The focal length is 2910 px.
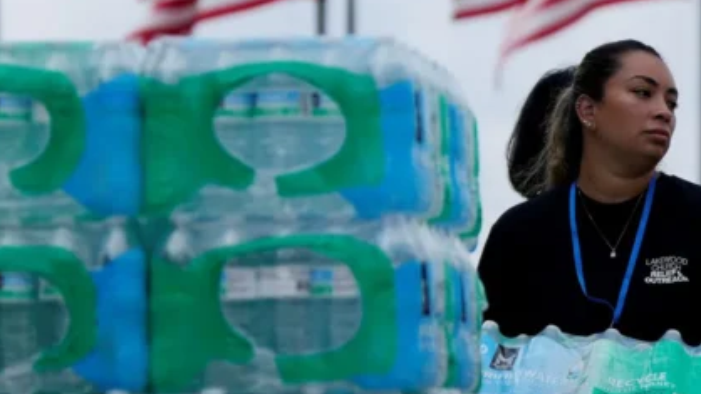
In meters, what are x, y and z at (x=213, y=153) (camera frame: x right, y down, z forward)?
(-0.31, -0.10, 6.62)

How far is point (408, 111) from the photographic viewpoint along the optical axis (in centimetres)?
674

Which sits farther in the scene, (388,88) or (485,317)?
(485,317)

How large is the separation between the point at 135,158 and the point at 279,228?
370 millimetres

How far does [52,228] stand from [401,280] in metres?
0.81

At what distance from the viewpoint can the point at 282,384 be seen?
6.57m

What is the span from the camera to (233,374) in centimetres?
659

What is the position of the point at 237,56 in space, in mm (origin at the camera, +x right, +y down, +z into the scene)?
(-262, -326, 6742)

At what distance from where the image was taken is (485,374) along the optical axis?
7.73 metres

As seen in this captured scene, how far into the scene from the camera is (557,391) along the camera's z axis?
7.54 m

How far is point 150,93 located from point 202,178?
0.24 m

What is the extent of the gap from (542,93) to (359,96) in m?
2.25

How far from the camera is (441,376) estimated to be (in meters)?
6.79

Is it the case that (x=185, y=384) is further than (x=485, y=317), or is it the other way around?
(x=485, y=317)

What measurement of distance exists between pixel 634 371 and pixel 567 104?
3.30 feet

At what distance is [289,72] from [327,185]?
29cm

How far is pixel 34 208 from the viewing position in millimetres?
6726

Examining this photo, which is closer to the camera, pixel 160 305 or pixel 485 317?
pixel 160 305

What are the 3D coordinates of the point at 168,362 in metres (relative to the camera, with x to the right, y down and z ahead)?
(-0.41, 0.38, 6.60)

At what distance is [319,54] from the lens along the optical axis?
6753 mm

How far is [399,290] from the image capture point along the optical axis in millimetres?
6621
